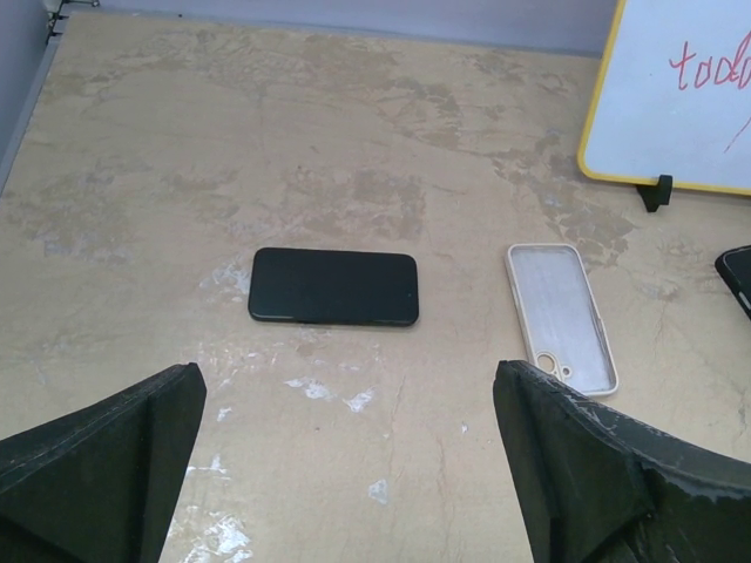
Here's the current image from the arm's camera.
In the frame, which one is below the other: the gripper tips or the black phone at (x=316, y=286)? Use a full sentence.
In the frame, the gripper tips are below the black phone at (x=316, y=286).
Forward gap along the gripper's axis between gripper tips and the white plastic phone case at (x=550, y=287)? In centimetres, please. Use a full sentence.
Projected onto the approach axis, the distance from the fingertips to the white plastic phone case at (x=550, y=287) comes to 24.0 cm.
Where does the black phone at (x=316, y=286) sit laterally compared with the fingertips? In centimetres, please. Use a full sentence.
To line the gripper up with the black phone at (x=316, y=286), it needs to move 4.5 cm left.
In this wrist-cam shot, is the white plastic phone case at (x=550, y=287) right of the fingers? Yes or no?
Yes
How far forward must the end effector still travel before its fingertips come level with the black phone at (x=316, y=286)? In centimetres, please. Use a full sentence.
To be level with the black phone at (x=316, y=286), the gripper must still advance 21.5 cm.
